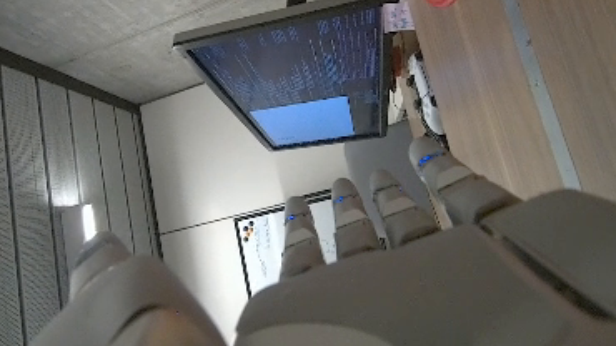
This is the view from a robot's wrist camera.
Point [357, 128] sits 109 cm from the camera.
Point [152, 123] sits 248 cm from the camera.
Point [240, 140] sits 237 cm from the camera.
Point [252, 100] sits 85 cm from the camera.
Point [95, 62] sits 185 cm from the camera.
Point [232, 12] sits 176 cm from the camera.
